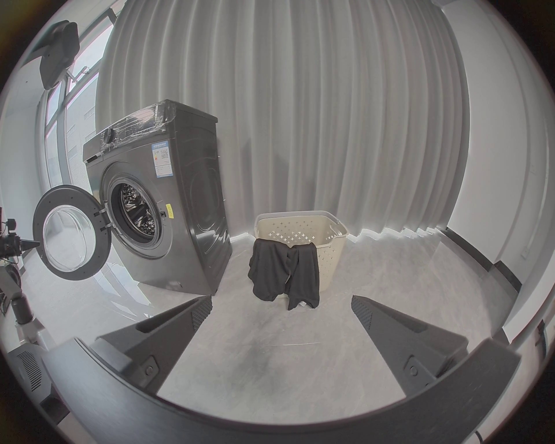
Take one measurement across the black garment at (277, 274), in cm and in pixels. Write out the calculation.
Actual size ≈ 27.1 cm
Opposite edges: (248, 272), (318, 278)
Size in the image = sqrt((318 - 248)^2 + (278 - 272)^2) = 70 px
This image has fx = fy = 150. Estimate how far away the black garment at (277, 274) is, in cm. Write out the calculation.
Distance from the camera = focal length * actual size / size in the image = 150 * 27.1 / 70 = 58.1 cm
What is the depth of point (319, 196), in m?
0.994
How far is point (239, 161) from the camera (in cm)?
94.8
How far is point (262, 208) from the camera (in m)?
1.077
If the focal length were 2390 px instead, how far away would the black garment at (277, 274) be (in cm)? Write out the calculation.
Distance from the camera = focal length * actual size / size in the image = 2390 * 27.1 / 70 = 925.3 cm
